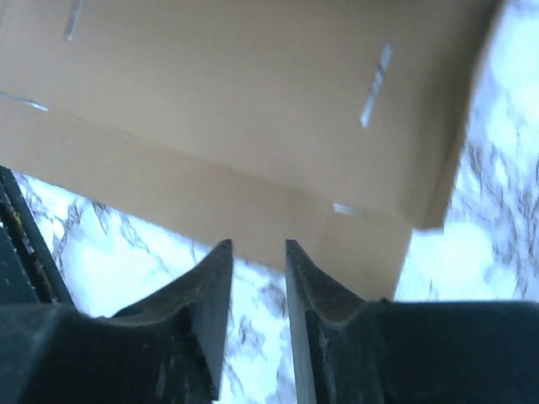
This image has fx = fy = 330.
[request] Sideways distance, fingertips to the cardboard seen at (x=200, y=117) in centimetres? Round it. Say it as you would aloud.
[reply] left: five centimetres
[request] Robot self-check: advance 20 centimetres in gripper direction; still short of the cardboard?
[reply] no
